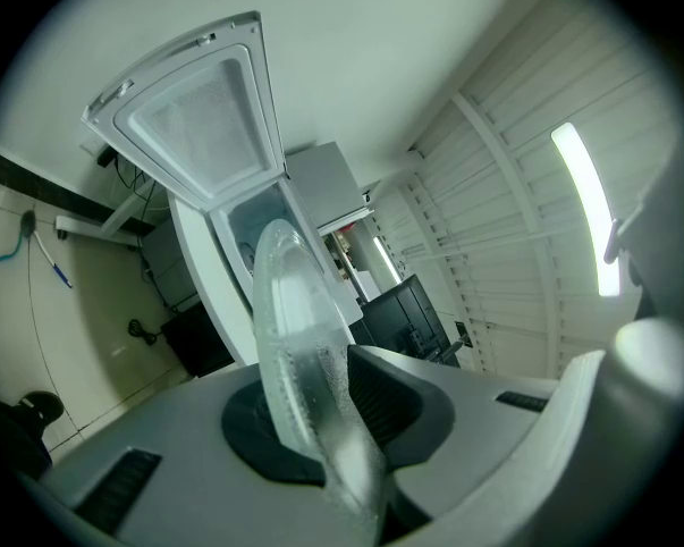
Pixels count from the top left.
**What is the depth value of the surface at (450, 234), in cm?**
220 centimeters.

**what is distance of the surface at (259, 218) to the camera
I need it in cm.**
It's 61 centimeters away.

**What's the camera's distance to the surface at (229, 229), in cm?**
That's 42 centimeters.

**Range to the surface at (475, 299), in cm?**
Its depth is about 232 centimeters.

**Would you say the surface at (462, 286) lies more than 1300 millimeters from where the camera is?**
Yes

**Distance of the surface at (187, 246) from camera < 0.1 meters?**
No

